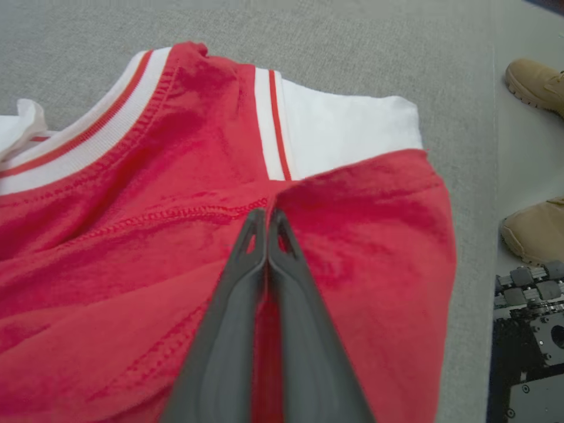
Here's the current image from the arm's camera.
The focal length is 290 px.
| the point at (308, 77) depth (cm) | 19.7 |
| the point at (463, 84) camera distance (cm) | 23.0 |
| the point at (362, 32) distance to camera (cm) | 23.4 |
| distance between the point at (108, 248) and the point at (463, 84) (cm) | 27.2 |
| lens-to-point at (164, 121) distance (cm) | 14.1 |
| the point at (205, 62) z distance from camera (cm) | 15.6 |
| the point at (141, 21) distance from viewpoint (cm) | 20.5 |
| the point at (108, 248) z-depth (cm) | 11.6 |
